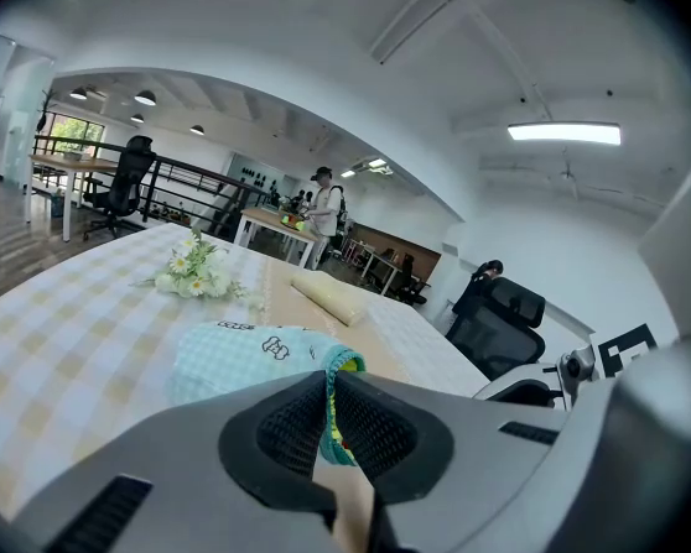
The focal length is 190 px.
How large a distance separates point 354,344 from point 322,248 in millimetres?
2470

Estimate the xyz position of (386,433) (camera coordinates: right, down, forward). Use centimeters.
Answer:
(1.9, 6.6, 6.4)

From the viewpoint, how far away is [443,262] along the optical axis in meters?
3.740

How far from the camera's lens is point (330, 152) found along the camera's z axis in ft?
15.913

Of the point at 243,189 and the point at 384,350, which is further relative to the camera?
the point at 243,189

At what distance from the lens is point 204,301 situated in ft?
0.968

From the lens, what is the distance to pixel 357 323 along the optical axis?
52.7 centimetres

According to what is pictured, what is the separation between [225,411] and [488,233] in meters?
4.229

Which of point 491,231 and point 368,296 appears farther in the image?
point 491,231

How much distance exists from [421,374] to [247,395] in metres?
0.462

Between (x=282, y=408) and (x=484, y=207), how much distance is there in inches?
180.33

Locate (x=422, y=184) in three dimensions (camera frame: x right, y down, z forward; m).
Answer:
(1.353, -1.578, 2.984)

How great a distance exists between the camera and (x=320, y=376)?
0.098 metres

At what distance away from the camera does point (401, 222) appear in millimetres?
4875

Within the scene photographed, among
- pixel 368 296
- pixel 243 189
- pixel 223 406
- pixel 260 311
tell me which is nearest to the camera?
pixel 223 406

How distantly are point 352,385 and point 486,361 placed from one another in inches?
47.57

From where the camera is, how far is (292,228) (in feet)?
6.424

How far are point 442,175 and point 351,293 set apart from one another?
347.9 cm

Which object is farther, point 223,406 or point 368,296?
point 368,296

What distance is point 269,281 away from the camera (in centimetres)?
50.8

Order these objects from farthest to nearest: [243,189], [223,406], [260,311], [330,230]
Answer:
[330,230], [243,189], [260,311], [223,406]

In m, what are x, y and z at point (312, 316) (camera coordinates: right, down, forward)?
(-0.080, 0.098, 0.449)

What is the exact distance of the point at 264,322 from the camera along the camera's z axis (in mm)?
336
